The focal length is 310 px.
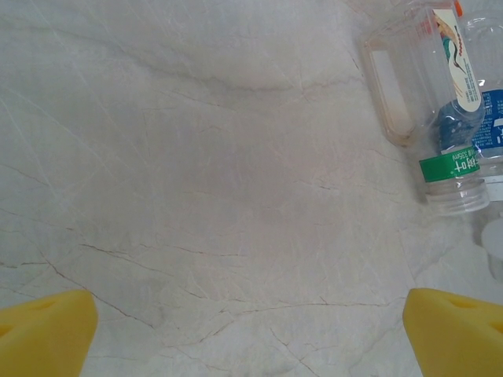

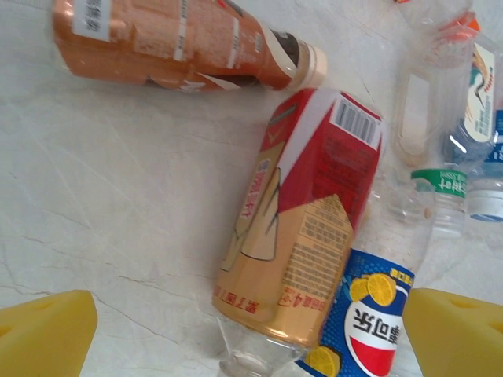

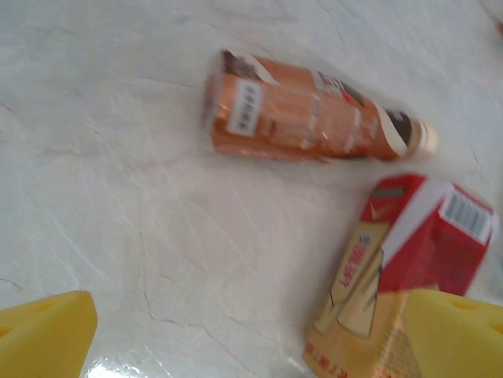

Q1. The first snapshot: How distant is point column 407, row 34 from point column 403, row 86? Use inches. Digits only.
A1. 2.6

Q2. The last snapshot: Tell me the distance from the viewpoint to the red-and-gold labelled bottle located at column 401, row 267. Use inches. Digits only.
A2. 6.8

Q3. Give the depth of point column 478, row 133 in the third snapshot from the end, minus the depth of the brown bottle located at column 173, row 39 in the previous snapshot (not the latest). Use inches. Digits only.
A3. 4.0

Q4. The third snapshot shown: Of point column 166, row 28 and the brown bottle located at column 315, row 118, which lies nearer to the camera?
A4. brown bottle located at column 315, row 118

